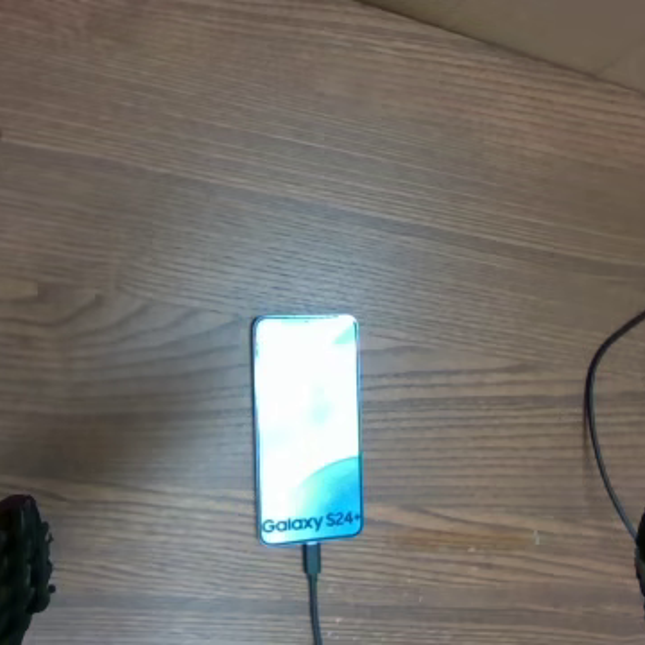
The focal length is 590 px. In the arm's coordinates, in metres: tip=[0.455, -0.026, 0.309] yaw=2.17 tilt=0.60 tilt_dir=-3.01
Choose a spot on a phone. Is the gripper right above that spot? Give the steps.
Phone: at (307, 346)
Going straight down, the gripper lands at: (188, 404)
Gap right in the picture ≈ 0.081 m
Gap up in the picture ≈ 0.040 m
Picture right, in the arm's axes = (cos(yaw), sin(yaw)) = (cos(2.17), sin(2.17)) = (-0.564, 0.826)
Picture up, in the arm's axes = (-sin(yaw), cos(yaw)) = (-0.826, -0.564)
Move = gap right · picture right + gap up · picture up = 0.081 · (-0.564, 0.826) + 0.040 · (-0.826, -0.564) = (-0.079, 0.044) m
Target = tip + move = (0.455, -0.026) + (-0.079, 0.044) = (0.376, 0.018) m
Length of the move = √((-0.079)² + 0.044²) = 0.090 m
Lined up (within 0.02 m)? 0.090 ≥ 0.02, so no
